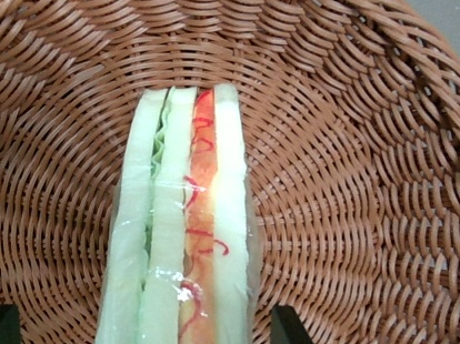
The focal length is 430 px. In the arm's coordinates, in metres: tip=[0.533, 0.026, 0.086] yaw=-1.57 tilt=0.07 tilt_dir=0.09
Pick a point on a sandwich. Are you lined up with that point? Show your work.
Sandwich: at (178, 258)
Going straight down, the gripper lands at: (148, 312)
Gap right in the picture ≈ 0.011 m
Gap up in the picture ≈ 0.025 m
Picture right, in the arm's axes = (cos(yaw), sin(yaw)) = (cos(-1.57), sin(-1.57)) = (0.001, -1.000)
Picture up, in the arm's axes = (-sin(yaw), cos(yaw)) = (1.000, 0.001)
Move = gap right · picture right + gap up · picture up = 0.011 · (0.001, -1.000) + 0.025 · (1.000, 0.001) = (0.025, -0.011) m
Target = tip + move = (0.533, 0.026) + (0.025, -0.011) = (0.558, 0.015) m
Distance to move = √(0.025² + (-0.011)²) = 0.027 m
Lined up (within 0.02 m)? 0.027 ≥ 0.02, so no
